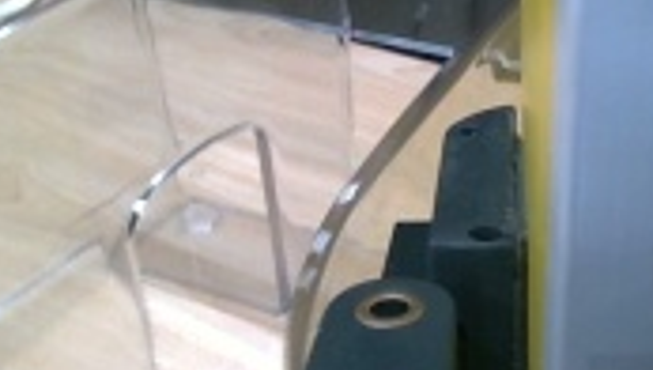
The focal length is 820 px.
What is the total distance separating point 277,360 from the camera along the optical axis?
10.27 inches

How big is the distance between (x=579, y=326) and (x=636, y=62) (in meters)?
0.02

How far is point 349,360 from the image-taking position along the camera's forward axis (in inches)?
2.65

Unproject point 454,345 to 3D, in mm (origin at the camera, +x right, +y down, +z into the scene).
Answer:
(11, 13, 69)

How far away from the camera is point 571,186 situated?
52 millimetres

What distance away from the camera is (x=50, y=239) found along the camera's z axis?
19.2 centimetres

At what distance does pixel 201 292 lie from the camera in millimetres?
291

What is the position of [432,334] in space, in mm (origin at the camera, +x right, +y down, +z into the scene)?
(9, 12, 70)

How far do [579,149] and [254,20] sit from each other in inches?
7.35

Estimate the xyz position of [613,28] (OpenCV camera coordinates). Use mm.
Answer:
(17, -9, 45)

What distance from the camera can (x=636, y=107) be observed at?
0.156 feet

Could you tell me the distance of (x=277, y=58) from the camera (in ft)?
0.78

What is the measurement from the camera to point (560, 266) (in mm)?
56

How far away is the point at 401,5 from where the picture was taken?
0.23 meters
